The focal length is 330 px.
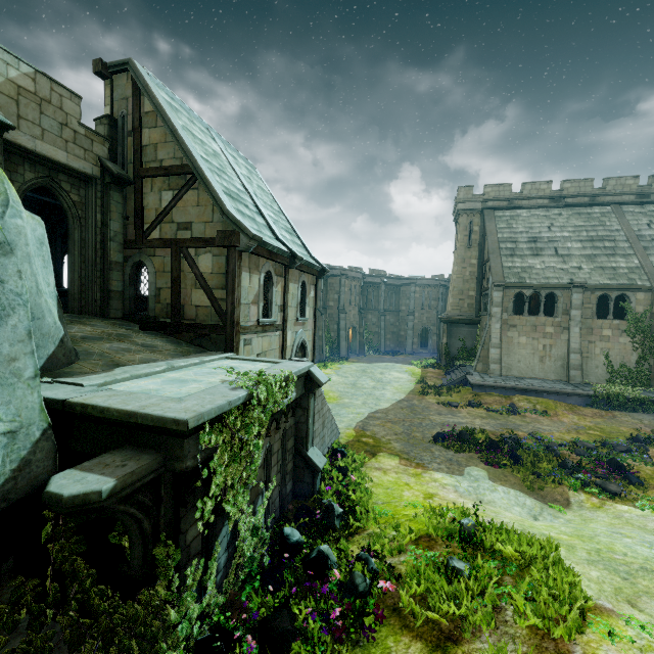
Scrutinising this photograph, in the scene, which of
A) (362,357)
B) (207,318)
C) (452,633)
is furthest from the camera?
(362,357)

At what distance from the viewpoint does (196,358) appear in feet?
29.9

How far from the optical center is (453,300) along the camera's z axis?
2988 cm

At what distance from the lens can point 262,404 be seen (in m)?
6.26

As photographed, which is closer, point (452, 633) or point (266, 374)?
point (452, 633)

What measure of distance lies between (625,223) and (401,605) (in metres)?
31.7

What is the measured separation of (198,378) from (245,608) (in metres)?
4.41

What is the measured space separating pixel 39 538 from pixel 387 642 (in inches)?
244

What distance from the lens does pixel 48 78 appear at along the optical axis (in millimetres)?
9336

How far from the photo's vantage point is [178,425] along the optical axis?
14.5 feet

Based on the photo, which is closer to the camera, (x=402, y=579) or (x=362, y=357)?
(x=402, y=579)

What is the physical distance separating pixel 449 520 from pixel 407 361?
96.3 ft

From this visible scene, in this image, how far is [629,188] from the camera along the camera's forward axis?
26016mm

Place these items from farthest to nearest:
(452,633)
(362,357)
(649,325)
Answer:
(362,357) → (649,325) → (452,633)

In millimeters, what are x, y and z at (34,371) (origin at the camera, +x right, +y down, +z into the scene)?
(-4137, 628, 4621)

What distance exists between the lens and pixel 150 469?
14.3 ft

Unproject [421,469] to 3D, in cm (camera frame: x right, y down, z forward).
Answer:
(326, 492, 1128)

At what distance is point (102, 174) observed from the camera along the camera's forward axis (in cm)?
1087

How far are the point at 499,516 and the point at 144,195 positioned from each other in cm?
1448

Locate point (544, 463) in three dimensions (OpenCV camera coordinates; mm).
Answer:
(7637, 4798, 11500)

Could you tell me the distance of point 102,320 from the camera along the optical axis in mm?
10781

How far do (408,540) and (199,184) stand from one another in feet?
37.8

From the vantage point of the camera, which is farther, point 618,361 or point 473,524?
point 618,361
